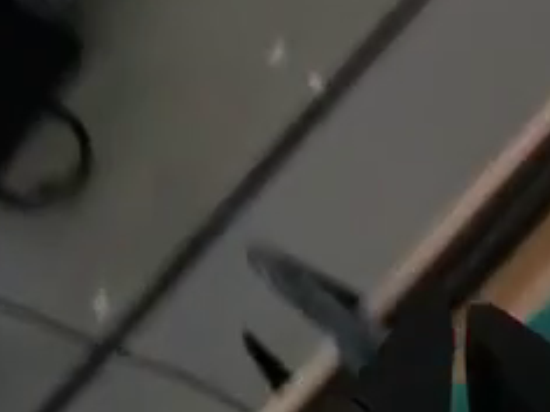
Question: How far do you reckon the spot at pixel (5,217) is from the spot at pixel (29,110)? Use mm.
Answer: Looks like 303 millimeters.

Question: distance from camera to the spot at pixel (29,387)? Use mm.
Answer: Looks like 1904 millimeters.

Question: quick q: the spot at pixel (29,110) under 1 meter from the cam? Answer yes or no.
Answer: No

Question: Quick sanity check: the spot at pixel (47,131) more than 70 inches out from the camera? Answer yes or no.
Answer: Yes

